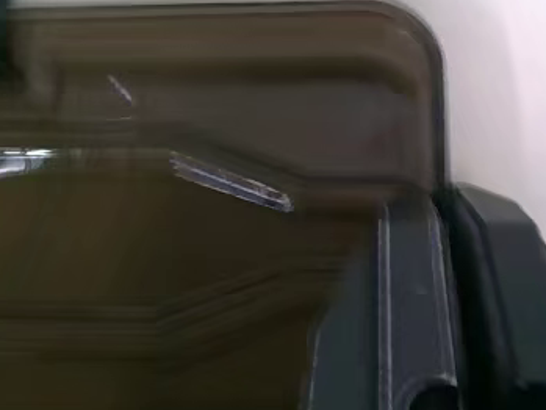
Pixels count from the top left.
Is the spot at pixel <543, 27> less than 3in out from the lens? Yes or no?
No
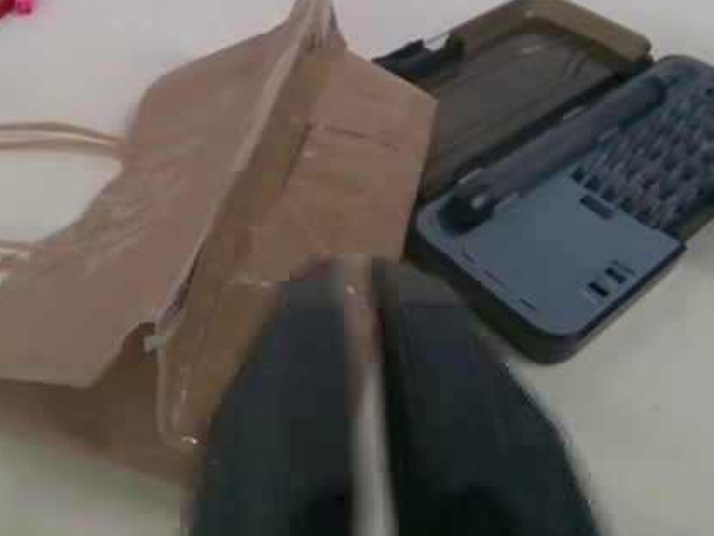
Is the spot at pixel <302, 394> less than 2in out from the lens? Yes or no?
No
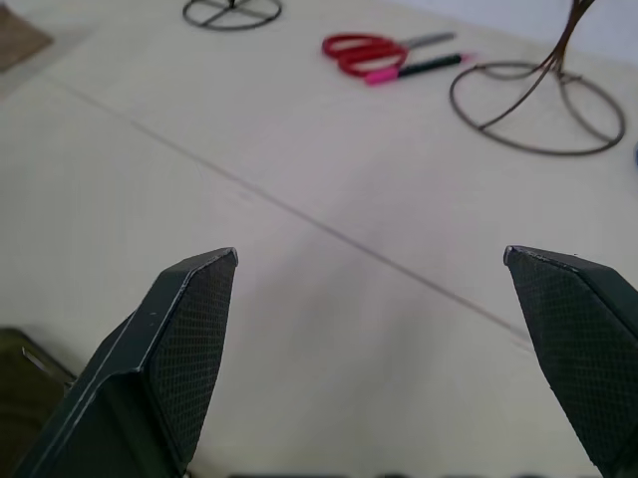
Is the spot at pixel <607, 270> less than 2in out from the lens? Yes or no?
No
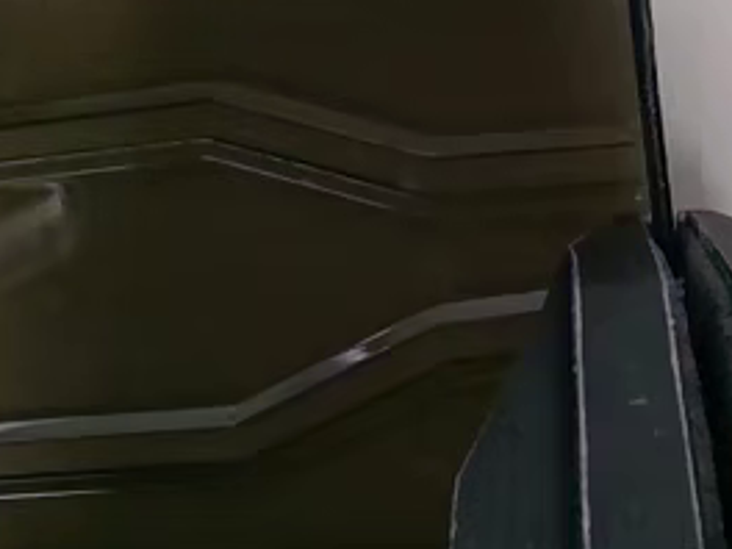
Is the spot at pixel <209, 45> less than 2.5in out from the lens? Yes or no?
No
